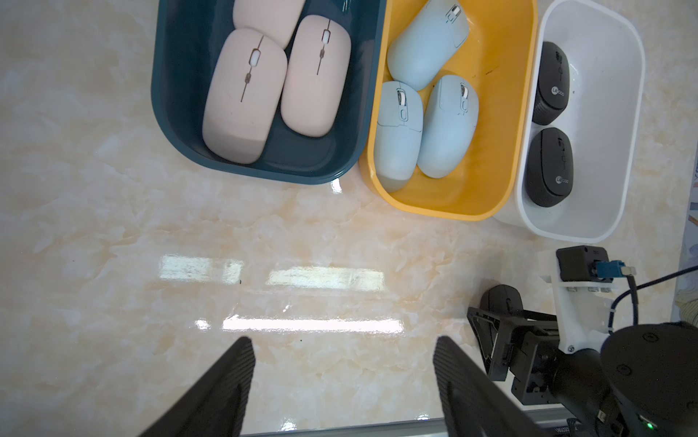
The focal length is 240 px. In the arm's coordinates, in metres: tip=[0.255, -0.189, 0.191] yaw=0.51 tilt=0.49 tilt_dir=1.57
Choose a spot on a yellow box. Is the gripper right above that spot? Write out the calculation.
Yellow box: at (493, 61)
Going straight down, the gripper lands at: (304, 255)
Gap right in the picture ≈ 0.221 m
Gap up in the picture ≈ 0.210 m
Picture right, in the arm's axes = (cos(yaw), sin(yaw)) = (cos(0.51), sin(0.51)) = (0.873, 0.488)
Picture up, in the arm's axes = (-sin(yaw), cos(yaw)) = (-0.488, 0.873)
Move = gap right * picture right + gap up * picture up = 0.221 * (0.873, 0.488) + 0.210 * (-0.488, 0.873) = (0.090, 0.291) m
New position = tip + move = (0.255, -0.189) + (0.090, 0.291) = (0.345, 0.102) m
Distance to move = sqrt(0.090^2 + 0.291^2) = 0.305 m
Lined up (within 0.02 m)? 0.305 >= 0.02, so no
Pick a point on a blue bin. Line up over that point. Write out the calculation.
Blue bin: at (299, 158)
Going straight down, the gripper lands at: (304, 255)
Gap right in the picture ≈ -0.006 m
Gap up in the picture ≈ 0.098 m
Picture right, in the arm's axes = (cos(yaw), sin(yaw)) = (cos(0.51), sin(0.51)) = (0.873, 0.488)
Picture up, in the arm's axes = (-sin(yaw), cos(yaw)) = (-0.488, 0.873)
Move = gap right * picture right + gap up * picture up = -0.006 * (0.873, 0.488) + 0.098 * (-0.488, 0.873) = (-0.053, 0.083) m
New position = tip + move = (0.255, -0.189) + (-0.053, 0.083) = (0.202, -0.106) m
Distance to move = sqrt((-0.053)^2 + 0.083^2) = 0.098 m
Lined up before moving (within 0.02 m)? 0.098 >= 0.02, so no
